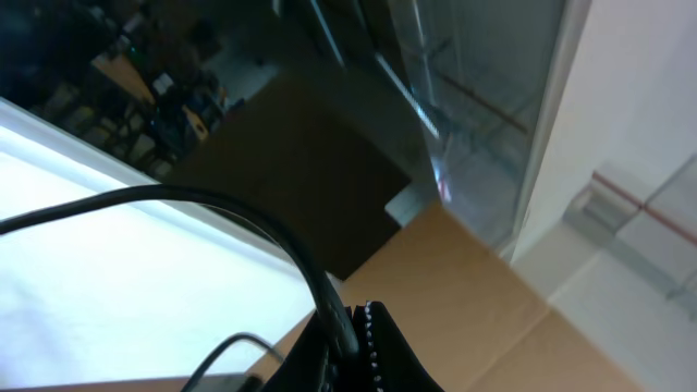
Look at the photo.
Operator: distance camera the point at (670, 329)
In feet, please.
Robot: 8.0
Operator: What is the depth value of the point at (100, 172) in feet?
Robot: 1.3
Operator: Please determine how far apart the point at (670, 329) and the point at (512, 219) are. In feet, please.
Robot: 5.2
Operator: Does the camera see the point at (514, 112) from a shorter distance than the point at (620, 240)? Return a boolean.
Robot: true
